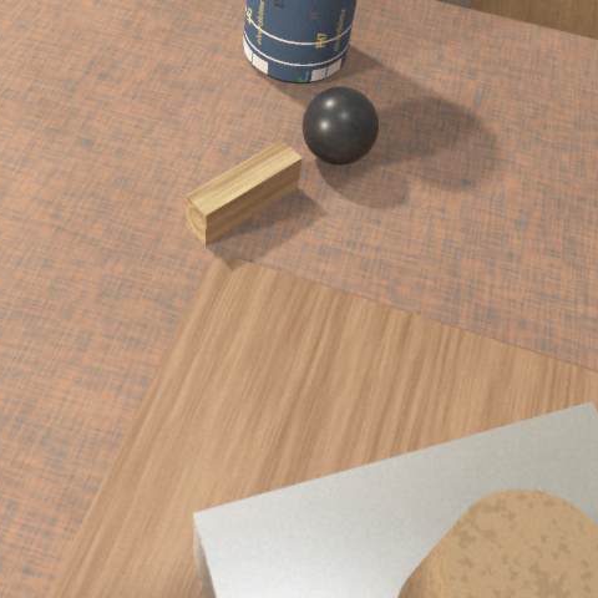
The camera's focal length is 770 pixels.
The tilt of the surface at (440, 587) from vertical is 0 deg.
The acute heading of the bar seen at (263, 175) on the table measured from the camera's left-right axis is 43 deg.
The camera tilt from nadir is 35 deg.
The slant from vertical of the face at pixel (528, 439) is 90 deg.
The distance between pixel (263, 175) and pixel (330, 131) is 45mm.
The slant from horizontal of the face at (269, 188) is 90 deg.
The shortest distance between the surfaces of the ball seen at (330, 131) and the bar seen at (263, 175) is 14mm.
